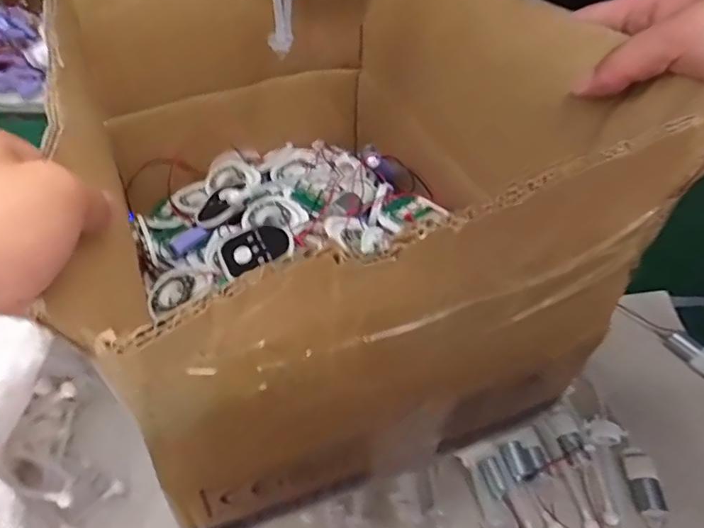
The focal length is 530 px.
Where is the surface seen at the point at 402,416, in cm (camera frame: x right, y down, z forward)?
(2.5, 8.0, 29.6)

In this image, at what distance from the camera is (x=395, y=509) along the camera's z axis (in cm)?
52.0

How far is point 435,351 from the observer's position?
25.8 cm

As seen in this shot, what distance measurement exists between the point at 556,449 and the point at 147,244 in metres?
0.455

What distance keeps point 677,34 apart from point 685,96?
3.0cm

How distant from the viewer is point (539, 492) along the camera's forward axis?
22.51 inches

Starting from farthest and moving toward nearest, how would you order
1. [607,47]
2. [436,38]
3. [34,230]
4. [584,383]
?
[584,383] → [436,38] → [607,47] → [34,230]

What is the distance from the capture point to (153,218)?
0.502 metres

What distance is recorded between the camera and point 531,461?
1.862 feet

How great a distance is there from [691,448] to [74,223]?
0.674 metres

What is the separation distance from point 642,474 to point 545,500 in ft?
0.342

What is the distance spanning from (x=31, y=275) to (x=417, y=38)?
35.8 cm

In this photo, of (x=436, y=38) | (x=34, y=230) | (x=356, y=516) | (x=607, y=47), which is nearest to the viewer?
(x=34, y=230)

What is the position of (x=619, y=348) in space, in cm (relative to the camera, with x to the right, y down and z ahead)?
(31.2, 9.6, 68.5)

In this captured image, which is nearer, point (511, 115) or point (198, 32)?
point (511, 115)

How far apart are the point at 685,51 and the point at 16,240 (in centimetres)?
29.5

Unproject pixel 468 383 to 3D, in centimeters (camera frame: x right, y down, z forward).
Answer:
(6.0, 6.3, 30.1)

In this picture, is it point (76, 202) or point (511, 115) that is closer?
point (76, 202)

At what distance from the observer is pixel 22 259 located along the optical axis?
0.145 metres

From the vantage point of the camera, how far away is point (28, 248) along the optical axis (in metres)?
0.147

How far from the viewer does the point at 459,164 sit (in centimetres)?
45.0

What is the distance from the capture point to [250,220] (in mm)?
440

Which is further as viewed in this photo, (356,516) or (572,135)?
(356,516)
